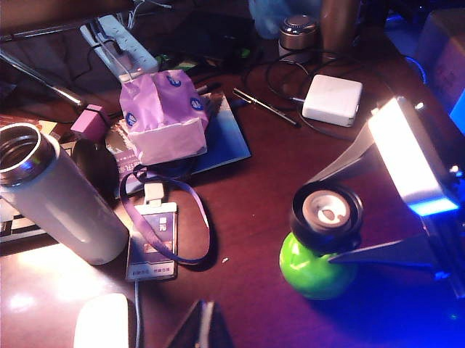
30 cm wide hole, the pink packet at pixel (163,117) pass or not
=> Yes.
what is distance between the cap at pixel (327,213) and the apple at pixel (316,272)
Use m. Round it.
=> Approx. 0.07 m.
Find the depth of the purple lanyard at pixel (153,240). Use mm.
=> Approx. 425 mm.
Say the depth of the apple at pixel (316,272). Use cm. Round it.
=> Approx. 33 cm.
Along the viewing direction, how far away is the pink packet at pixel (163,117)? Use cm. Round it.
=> Approx. 43 cm.
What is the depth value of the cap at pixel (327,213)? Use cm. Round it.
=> Approx. 30 cm.
